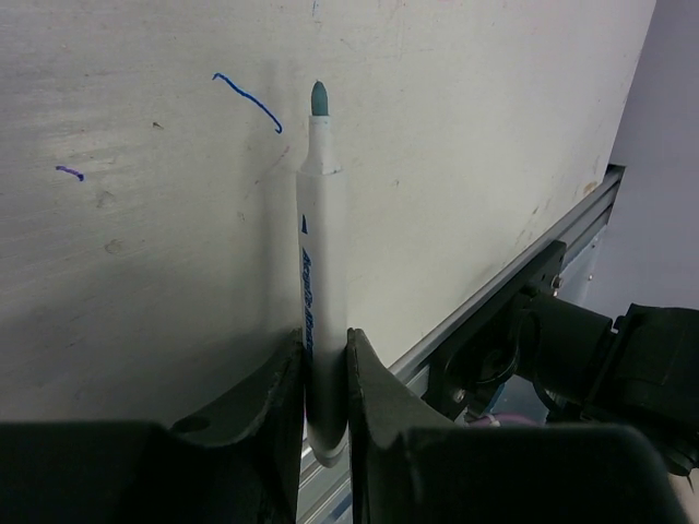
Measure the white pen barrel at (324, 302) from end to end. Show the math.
Actual size: about 11.1 cm
Edge pixels: (317, 81), (330, 466)
Size in pixels = sqrt((330 - 317)^2 + (466 - 81)^2) = 385 px
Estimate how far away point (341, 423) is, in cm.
12.6
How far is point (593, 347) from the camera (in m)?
0.257
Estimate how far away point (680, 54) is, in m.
0.413
